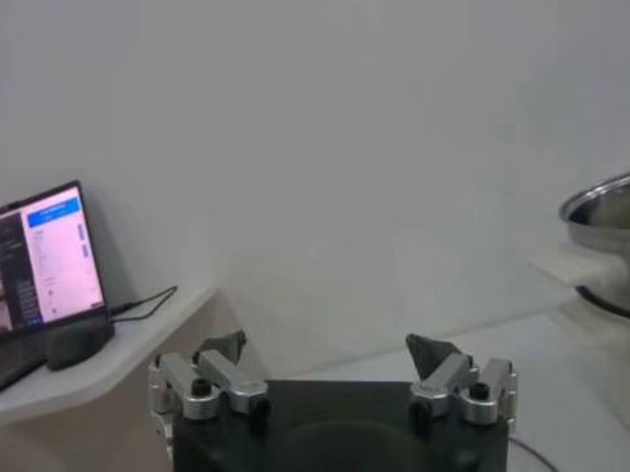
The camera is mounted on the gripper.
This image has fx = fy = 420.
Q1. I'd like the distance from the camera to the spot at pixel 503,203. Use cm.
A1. Depth: 66.6 centimetres.

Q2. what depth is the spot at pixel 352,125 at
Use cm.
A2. Around 67.6 centimetres.

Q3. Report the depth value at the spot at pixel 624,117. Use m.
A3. About 0.620 metres.

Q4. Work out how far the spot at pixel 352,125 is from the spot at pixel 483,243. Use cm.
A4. Best guess: 28.3 centimetres.

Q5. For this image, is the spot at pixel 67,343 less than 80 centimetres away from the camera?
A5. Yes

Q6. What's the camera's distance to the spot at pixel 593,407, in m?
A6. Close to 0.450 metres.

